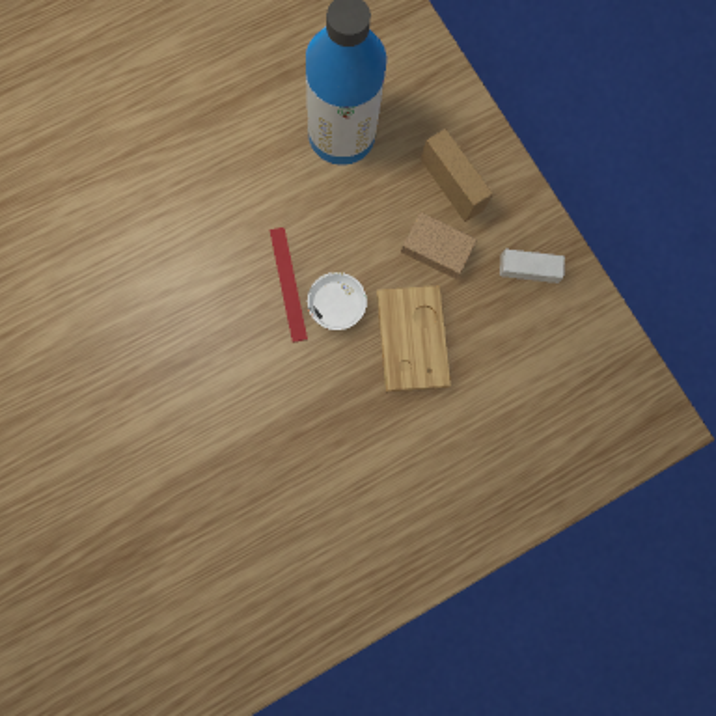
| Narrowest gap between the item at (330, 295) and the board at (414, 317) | 1.1 cm |
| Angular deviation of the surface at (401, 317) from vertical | 90° |
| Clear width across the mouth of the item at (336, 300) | 4.7 cm |
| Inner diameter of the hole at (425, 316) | 2.0 cm |
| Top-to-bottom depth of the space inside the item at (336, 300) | 1.0 cm |
